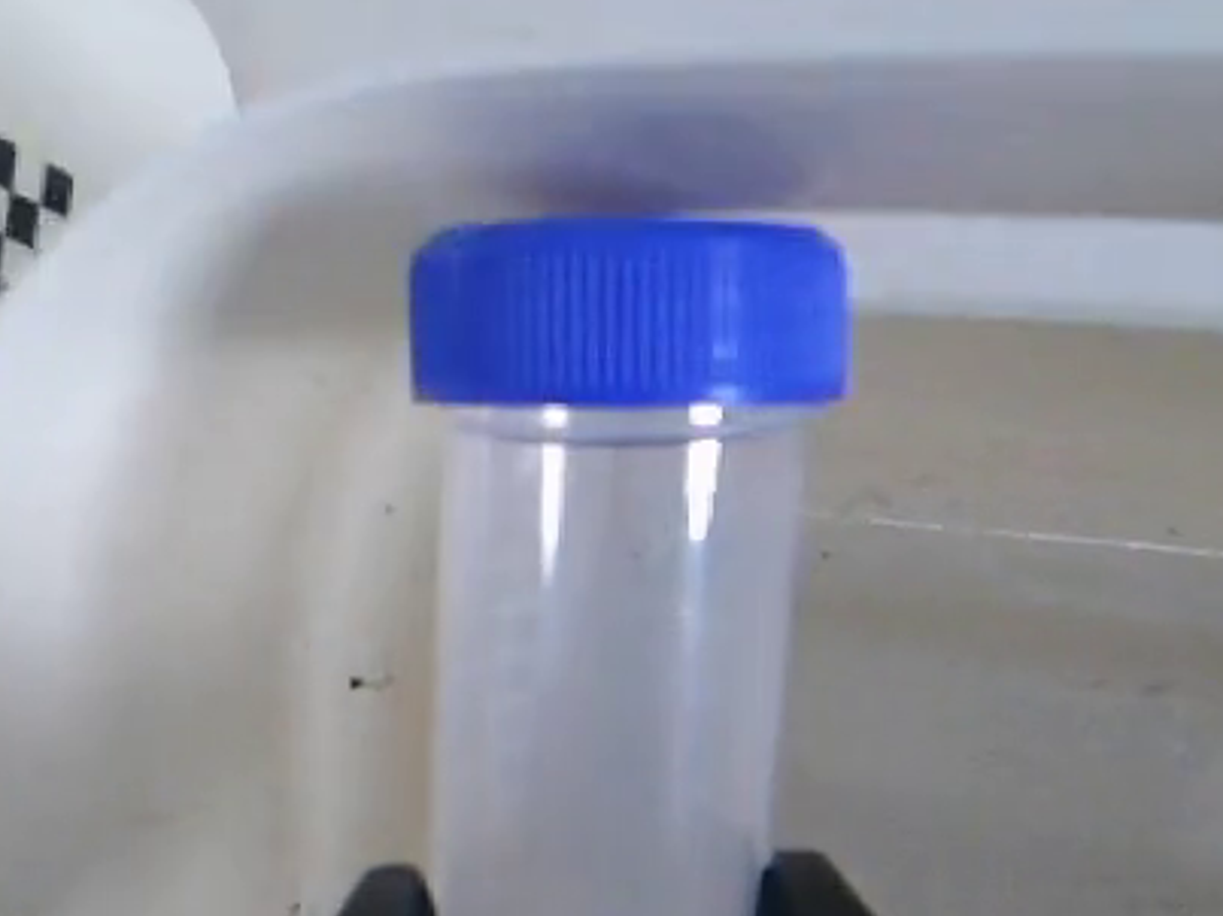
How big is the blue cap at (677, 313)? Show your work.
Physical size: about 3.0 cm
Opposite edges: (411, 313), (848, 313)
Size in pixels = 848 - 411 = 437 px
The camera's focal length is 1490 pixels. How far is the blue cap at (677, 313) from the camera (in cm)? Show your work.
Distance from the camera = focal length * physical size / size in pixels = 1490 * 3.0 / 437 = 10.2 cm
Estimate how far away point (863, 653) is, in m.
0.241
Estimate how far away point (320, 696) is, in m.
0.254
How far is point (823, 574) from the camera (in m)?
0.243
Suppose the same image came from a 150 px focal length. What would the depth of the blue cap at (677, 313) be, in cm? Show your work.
Distance from the camera = focal length * physical size / size in pixels = 150 * 3.0 / 437 = 1.0 cm
